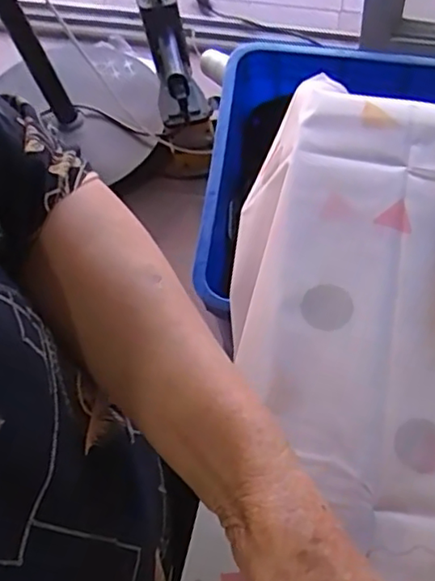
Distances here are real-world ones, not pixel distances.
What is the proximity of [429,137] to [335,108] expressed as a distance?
0.07 metres

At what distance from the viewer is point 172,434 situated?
0.949 ft

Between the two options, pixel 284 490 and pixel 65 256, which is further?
pixel 65 256

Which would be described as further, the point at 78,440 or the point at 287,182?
the point at 287,182

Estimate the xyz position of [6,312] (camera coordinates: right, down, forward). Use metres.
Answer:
(-0.086, 0.011, 0.272)

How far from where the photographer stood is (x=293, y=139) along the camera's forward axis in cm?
42.5

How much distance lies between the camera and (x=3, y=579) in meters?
0.26

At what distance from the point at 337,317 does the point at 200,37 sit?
38.85 inches

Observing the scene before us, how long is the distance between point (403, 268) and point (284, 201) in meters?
0.10

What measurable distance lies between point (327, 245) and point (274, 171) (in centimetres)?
8.2

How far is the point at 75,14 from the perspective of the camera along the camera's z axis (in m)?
1.30

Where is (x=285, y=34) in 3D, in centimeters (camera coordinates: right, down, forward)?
(14.6, -49.7, 120.0)

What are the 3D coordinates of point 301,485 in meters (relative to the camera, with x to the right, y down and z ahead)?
(0.038, 0.088, 0.251)

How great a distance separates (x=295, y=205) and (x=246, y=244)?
67 mm

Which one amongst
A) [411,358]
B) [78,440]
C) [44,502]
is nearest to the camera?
[44,502]

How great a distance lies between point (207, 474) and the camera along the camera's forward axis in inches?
10.77

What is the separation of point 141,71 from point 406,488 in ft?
3.48

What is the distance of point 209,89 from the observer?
3.586 ft

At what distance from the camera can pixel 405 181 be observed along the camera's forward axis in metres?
0.40

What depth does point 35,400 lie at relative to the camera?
27.2 centimetres

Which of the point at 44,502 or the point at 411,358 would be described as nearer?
the point at 44,502

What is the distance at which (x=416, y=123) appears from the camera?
41.5cm

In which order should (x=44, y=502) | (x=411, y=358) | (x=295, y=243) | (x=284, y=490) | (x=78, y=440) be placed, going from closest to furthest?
1. (x=284, y=490)
2. (x=44, y=502)
3. (x=78, y=440)
4. (x=411, y=358)
5. (x=295, y=243)
